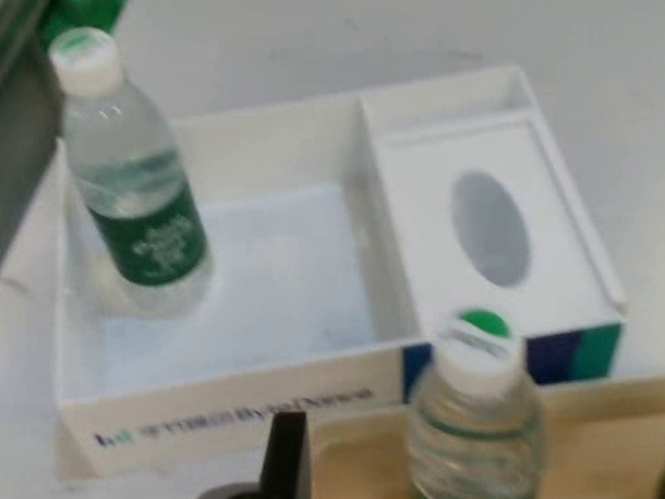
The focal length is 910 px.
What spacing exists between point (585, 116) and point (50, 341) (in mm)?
402

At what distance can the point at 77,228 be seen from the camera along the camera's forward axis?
57.4 cm

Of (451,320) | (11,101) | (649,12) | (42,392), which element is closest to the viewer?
(451,320)

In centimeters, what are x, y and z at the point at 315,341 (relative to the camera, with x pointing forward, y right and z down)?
(55.9, -1.0, 5.7)

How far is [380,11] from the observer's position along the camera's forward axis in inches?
29.99

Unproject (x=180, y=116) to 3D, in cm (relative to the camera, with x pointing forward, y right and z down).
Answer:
(70.2, -11.6, -10.1)

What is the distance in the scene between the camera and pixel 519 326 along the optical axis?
47.1 cm

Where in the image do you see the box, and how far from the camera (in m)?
(234, 407), 0.484 m

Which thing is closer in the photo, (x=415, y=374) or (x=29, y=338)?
(x=415, y=374)

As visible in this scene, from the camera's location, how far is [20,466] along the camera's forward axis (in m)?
0.53

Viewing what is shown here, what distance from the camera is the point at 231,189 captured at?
62.8 centimetres

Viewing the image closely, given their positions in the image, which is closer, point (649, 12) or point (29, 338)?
point (29, 338)

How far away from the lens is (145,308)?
1.905 ft

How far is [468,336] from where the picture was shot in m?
0.33

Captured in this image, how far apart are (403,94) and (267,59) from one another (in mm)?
186

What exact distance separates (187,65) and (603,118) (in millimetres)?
326

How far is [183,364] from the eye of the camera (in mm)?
557

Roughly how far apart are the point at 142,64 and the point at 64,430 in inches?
13.02

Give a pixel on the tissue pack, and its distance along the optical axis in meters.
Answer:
[489,217], 0.524 meters
